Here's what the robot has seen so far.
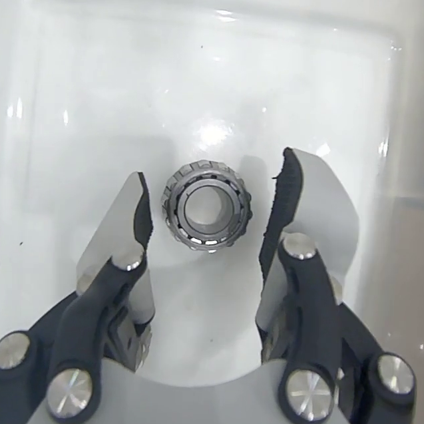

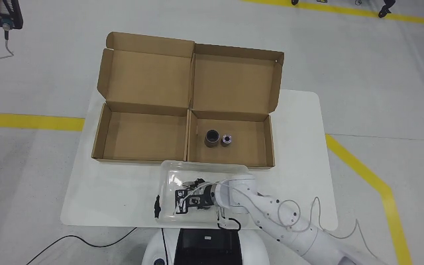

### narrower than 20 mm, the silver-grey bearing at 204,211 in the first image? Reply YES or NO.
NO

